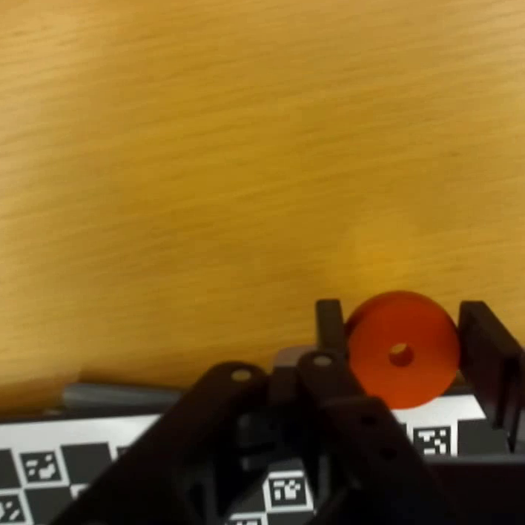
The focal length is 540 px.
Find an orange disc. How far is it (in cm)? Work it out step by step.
Position in the image: (402, 329)
Opposite edges: (398, 291), (409, 407)
Apparent size = √((409 − 398)² + (407 − 291)²) = 117 px
Physical size ≈ 3.7 cm
Depth = focal length × physical size ÷ apparent size = 540 × 3.7 ÷ 117 = 17.1 cm
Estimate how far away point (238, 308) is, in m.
0.23
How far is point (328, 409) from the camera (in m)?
0.10
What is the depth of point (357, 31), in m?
0.20
